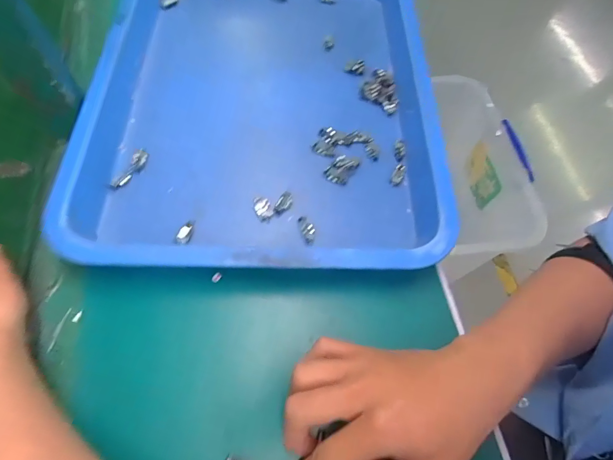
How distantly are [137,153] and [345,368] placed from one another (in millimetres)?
283

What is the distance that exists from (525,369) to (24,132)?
505mm

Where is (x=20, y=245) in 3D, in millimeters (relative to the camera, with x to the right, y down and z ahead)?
(-251, 14, 333)

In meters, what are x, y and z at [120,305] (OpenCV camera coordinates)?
(-0.158, 0.063, 0.321)

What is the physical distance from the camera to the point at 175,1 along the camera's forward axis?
50.0 centimetres

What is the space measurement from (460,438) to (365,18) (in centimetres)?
50.4

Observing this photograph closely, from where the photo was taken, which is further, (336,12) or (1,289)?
(336,12)

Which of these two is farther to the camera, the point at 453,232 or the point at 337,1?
the point at 337,1

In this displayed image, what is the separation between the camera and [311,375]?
0.847 ft

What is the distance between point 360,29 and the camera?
518 millimetres

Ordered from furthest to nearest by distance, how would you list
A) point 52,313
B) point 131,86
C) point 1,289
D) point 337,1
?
1. point 337,1
2. point 131,86
3. point 52,313
4. point 1,289

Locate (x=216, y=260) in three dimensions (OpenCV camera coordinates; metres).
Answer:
(-0.070, 0.024, 0.295)

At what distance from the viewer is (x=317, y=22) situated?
0.517m

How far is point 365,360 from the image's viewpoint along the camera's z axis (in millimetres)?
265

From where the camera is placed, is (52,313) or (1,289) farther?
(52,313)

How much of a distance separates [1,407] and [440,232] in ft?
1.018

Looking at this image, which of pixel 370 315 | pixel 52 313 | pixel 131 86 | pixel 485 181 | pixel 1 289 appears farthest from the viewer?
pixel 485 181

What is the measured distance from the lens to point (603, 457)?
25.5 cm

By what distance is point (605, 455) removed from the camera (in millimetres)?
255

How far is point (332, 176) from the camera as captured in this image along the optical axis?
37.1 centimetres

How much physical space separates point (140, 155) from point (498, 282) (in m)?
1.121

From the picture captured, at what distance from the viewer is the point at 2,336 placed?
0.771ft

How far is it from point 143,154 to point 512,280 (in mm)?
1135
